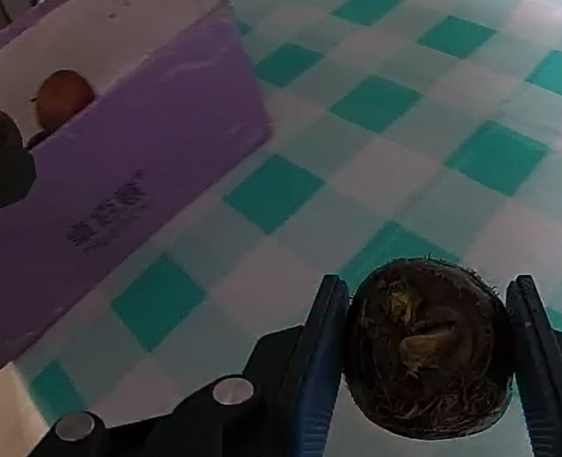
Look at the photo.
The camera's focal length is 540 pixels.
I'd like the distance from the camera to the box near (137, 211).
That's 36.6 centimetres.
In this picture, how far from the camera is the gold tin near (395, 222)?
I can't see the gold tin here.
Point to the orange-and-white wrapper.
I'd need a view that shows the orange-and-white wrapper, and this one doesn't.
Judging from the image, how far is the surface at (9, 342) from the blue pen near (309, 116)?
I can't spot any blue pen.
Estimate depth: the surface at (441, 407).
Maybe 10.5 centimetres.
